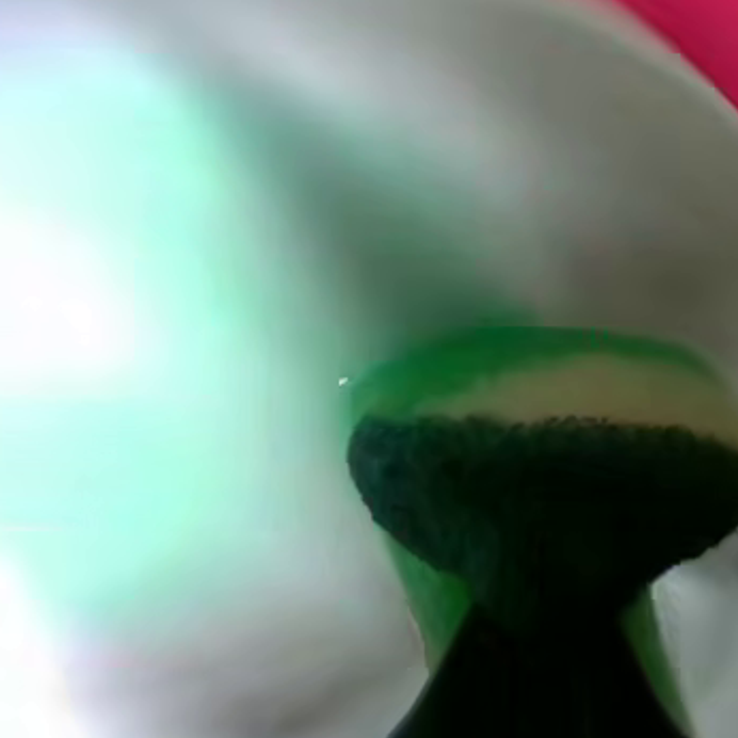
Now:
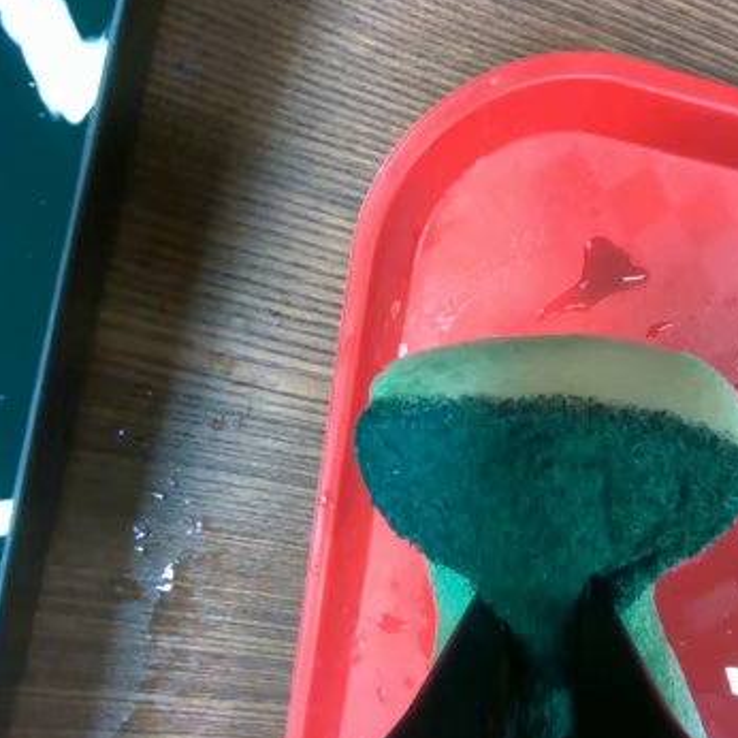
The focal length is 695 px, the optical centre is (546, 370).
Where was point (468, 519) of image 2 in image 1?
moved
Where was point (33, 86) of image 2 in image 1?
out of view
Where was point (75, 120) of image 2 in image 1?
out of view
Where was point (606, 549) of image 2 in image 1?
moved
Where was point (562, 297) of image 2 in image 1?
out of view
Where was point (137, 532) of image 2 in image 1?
out of view
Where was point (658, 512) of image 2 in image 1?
moved
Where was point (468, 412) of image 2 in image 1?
moved
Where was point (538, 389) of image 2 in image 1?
moved
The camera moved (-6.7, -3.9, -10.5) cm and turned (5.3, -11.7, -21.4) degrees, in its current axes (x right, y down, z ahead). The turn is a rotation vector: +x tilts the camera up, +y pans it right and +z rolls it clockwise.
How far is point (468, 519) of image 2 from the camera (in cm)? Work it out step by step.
In image 1: it moved, so can't triangulate
Depth ≈ 7.8 cm
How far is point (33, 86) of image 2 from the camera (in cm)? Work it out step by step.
In image 1: out of view, so can't triangulate
Depth ≈ 12.8 cm
